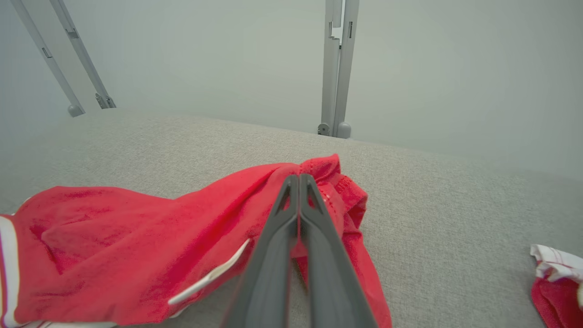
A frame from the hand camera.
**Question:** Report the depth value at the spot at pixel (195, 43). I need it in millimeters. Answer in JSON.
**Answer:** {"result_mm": 697}

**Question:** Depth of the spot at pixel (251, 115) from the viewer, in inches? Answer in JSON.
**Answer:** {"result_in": 30.6}

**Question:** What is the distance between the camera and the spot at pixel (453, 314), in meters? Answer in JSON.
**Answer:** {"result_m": 0.163}

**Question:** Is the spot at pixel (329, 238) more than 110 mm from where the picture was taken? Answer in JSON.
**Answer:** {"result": false}

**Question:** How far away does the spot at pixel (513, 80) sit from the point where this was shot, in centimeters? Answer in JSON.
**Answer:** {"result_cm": 46.5}

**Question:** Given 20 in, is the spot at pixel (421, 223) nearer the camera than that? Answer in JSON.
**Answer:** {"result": true}

